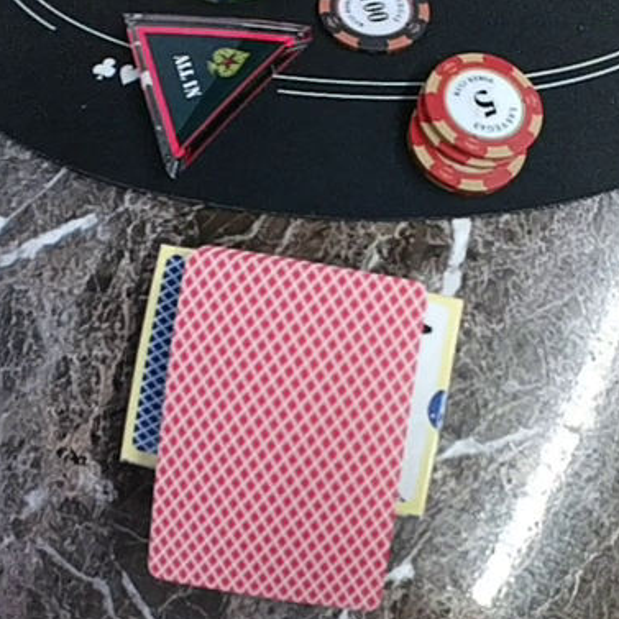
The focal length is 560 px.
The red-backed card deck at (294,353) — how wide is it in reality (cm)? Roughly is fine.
That'd be about 6 cm.
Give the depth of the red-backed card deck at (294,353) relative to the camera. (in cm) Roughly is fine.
That's 14 cm.
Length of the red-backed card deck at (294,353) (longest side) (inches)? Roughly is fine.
3 in.
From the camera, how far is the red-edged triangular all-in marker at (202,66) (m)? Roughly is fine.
The red-edged triangular all-in marker at (202,66) sits about 0.17 m away.
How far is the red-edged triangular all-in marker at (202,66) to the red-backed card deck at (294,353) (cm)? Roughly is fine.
It comes to 11 cm.
